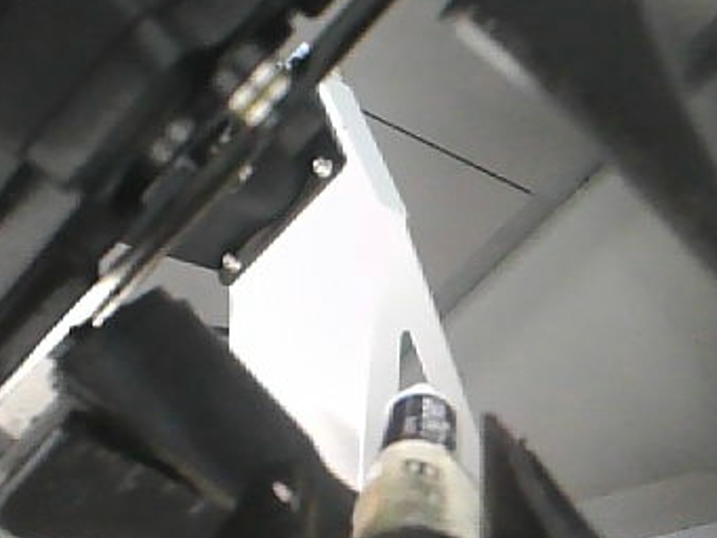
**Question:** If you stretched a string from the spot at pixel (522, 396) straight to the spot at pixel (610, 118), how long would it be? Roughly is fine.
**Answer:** ~119 cm.

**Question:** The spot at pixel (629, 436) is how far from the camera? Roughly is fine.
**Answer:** ~119 cm.

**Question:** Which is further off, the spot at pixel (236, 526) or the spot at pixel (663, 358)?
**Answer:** The spot at pixel (663, 358).

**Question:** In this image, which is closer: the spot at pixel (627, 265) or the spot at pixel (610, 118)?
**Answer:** The spot at pixel (610, 118).

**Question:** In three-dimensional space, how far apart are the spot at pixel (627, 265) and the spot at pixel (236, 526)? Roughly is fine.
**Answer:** ~120 cm.

